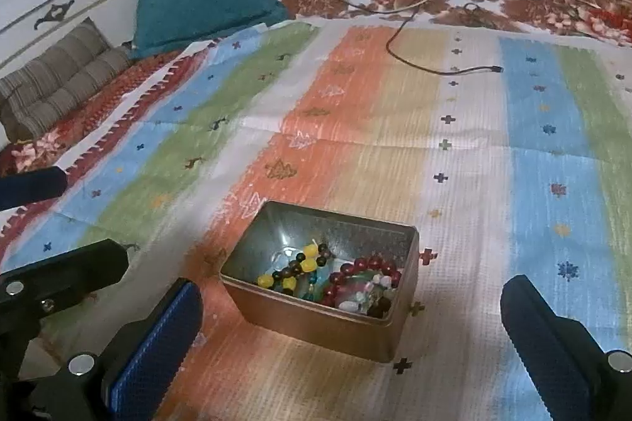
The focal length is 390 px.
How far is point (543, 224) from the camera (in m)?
0.366
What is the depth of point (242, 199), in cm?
42.6
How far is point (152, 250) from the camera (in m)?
0.376
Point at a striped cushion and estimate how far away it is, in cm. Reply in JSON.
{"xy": [35, 95], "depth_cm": 63.0}
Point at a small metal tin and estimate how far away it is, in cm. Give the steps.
Location: (283, 226)
Endpoints: (303, 339), (333, 212)
Size in the image = √((333 − 303)² + (339 − 212)²) = 130 px
Actual size ≈ 10.9 cm
Distance from the camera = focal length × actual size ÷ size in the image = 390 × 10.9 ÷ 130 = 32.7 cm
